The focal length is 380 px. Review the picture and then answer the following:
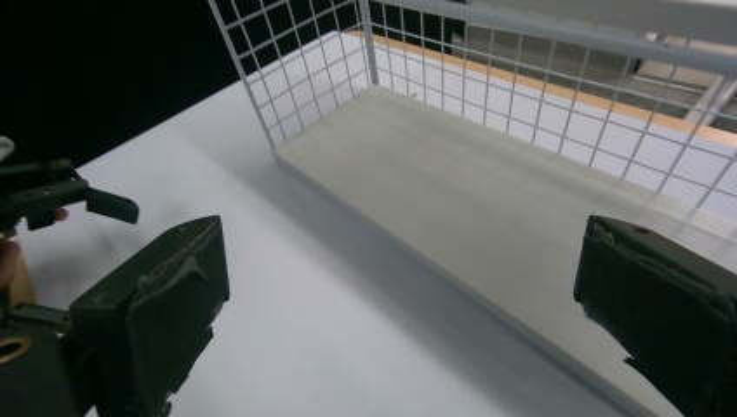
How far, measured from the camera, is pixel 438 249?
277mm

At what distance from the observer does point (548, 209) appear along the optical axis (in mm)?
285

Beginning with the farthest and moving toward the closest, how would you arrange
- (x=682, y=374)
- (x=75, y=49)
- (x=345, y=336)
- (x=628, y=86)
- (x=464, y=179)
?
(x=628, y=86) → (x=75, y=49) → (x=464, y=179) → (x=345, y=336) → (x=682, y=374)

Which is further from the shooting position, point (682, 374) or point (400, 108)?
point (400, 108)

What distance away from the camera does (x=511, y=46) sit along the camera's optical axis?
171.9 cm

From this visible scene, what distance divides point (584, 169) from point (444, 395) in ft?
0.689

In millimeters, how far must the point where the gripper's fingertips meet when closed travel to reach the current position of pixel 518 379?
169

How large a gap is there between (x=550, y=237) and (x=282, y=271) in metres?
0.205

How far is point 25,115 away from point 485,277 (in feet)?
3.258

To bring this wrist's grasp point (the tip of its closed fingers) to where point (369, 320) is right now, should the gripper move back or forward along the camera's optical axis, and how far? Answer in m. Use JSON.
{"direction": "forward", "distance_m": 0.153}

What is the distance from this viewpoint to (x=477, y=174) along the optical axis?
32.2 cm

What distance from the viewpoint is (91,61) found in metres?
0.799

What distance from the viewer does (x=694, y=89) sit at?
4.346 ft

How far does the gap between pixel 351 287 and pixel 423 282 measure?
0.053m

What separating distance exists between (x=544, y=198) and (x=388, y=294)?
0.142 meters

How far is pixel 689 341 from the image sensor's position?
6.4 centimetres

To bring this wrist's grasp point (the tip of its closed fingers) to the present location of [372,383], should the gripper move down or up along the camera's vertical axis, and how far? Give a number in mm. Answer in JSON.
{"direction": "down", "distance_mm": 104}

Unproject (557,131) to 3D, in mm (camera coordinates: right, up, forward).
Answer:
(182, 74, 362)

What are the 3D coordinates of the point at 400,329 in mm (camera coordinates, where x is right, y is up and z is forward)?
(22, -83, 258)

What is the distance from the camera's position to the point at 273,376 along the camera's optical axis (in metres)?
0.252

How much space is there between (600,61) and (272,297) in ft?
5.610

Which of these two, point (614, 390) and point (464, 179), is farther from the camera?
point (464, 179)

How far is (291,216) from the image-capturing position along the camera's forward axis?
1.137ft

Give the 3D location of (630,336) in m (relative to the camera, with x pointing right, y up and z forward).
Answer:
(0.054, -0.026, 0.077)

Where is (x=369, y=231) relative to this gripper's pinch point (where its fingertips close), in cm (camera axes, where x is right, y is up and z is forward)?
(-0.7, -1.4, 20.6)

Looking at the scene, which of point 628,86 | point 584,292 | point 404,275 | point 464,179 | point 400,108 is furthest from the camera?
point 628,86

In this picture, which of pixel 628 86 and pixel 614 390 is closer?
pixel 614 390
